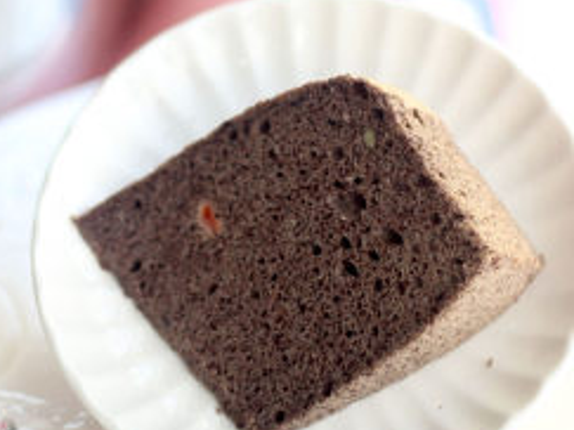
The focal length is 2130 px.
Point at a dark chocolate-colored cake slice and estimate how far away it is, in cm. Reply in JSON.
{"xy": [312, 251], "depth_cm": 49.0}
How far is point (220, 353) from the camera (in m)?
0.503
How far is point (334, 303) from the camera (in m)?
0.490
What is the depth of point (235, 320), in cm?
50.2
